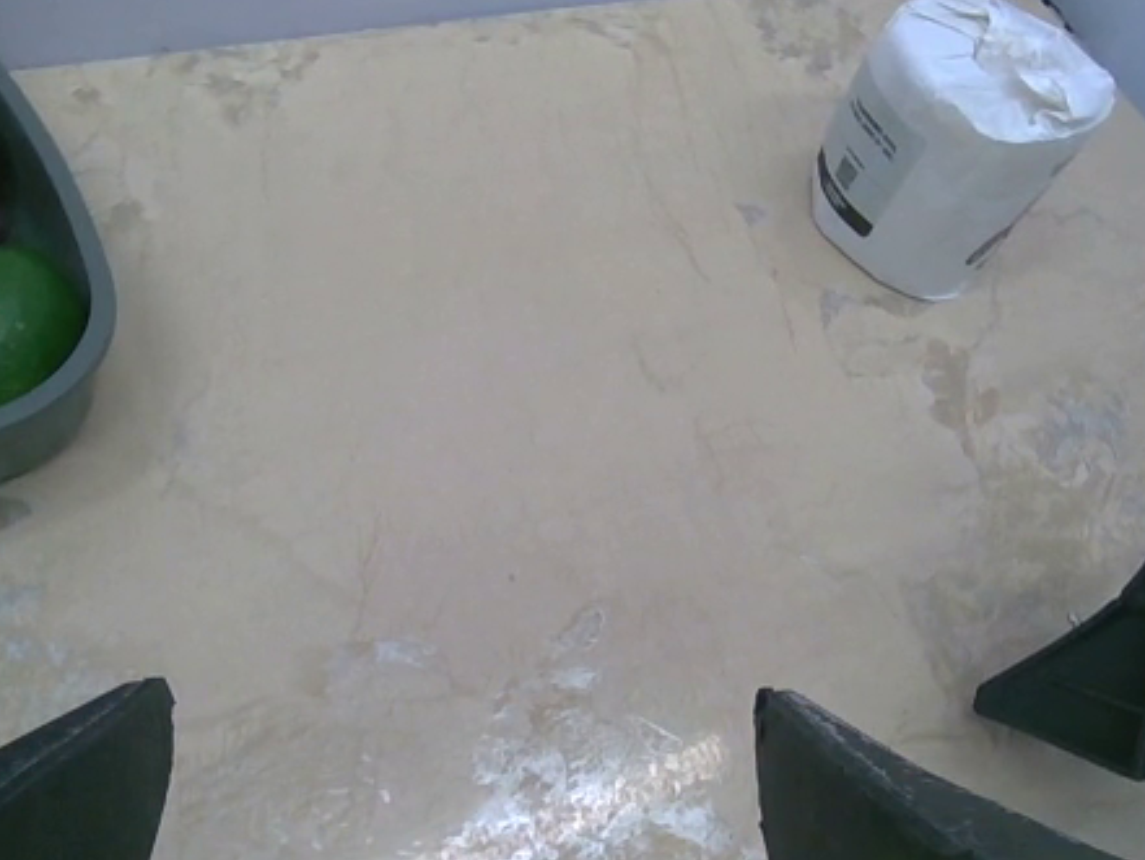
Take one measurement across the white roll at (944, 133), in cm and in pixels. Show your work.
Actual span ≈ 10.8 cm
Edges: (862, 65), (1030, 204)
Apparent span = √((1030 - 862)² + (204 - 65)²) = 218 px
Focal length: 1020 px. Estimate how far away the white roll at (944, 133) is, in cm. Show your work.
Depth = focal length · actual span / apparent span = 1020 · 10.8 / 218 = 50.5 cm
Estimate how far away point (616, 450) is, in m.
0.471
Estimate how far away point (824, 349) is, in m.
0.527
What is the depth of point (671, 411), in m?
0.487
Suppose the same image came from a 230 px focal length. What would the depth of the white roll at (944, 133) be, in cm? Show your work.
Depth = focal length · actual span / apparent span = 230 · 10.8 / 218 = 11.4 cm
